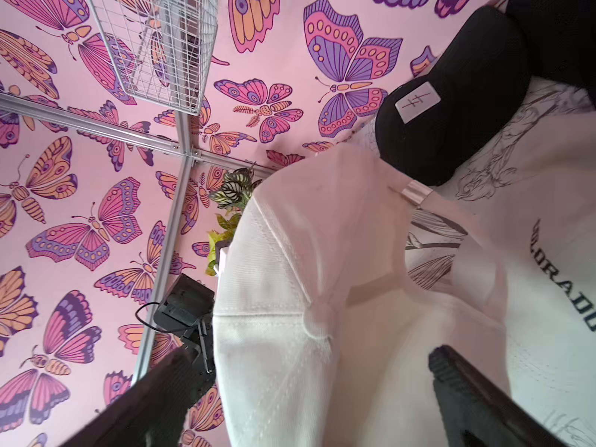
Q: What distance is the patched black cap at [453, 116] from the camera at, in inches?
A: 11.8 inches.
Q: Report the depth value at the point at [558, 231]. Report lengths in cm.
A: 16.8 centimeters.
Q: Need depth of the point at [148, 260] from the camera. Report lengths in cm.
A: 76.7 centimeters.
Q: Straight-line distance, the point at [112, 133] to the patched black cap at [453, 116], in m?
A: 0.884 meters.
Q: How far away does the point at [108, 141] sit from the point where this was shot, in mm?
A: 778 millimeters.
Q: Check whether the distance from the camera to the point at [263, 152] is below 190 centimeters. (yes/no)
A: Yes.
